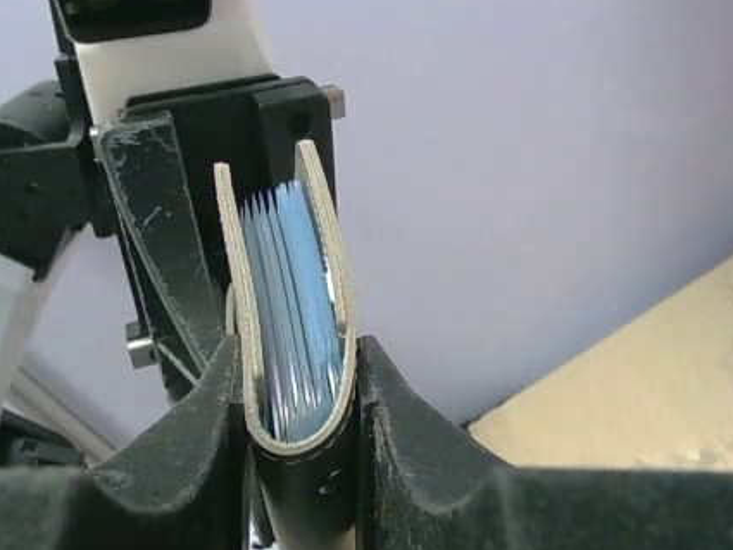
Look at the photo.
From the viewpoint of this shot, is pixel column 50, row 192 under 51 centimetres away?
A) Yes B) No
A)
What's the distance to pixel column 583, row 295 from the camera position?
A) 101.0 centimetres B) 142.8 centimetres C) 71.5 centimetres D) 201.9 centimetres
C)
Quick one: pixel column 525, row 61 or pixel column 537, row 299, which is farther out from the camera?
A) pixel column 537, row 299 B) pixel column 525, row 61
A)
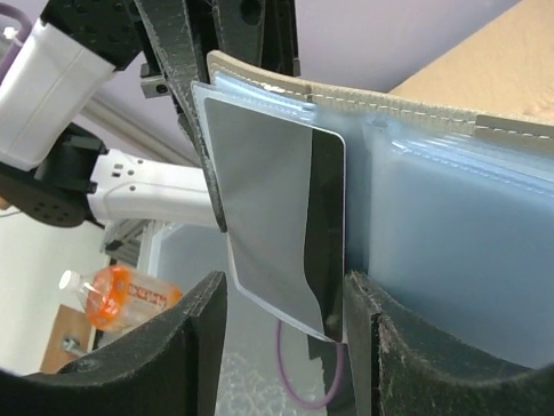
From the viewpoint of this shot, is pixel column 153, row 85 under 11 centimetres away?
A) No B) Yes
A)
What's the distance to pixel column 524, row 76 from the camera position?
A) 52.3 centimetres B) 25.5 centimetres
A)
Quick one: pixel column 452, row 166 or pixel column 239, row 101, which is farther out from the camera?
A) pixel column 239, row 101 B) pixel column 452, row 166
A)
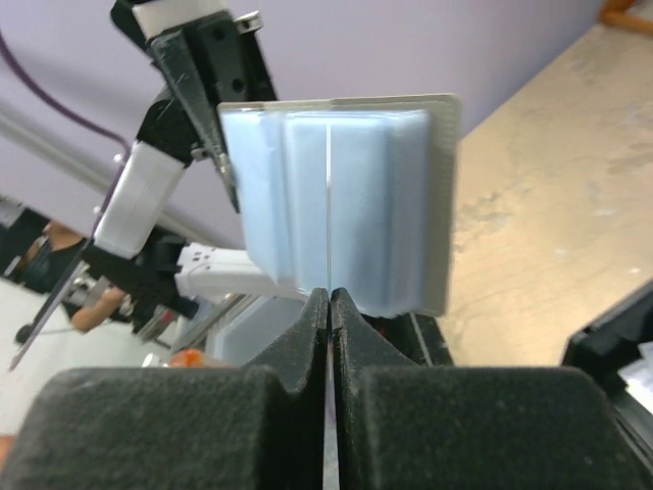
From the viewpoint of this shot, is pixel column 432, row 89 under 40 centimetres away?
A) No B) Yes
A)
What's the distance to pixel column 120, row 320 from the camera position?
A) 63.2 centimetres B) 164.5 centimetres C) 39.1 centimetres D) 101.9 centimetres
B)
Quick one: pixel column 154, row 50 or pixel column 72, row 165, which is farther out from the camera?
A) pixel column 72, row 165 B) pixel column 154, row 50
A)
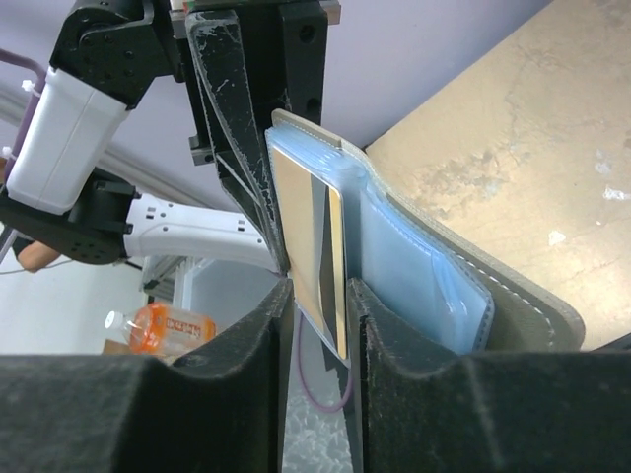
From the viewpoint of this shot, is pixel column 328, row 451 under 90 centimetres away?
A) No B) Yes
B)
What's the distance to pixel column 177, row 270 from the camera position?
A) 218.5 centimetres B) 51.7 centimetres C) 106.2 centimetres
C)
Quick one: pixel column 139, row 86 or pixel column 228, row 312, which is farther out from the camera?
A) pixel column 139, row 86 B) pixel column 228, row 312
B)
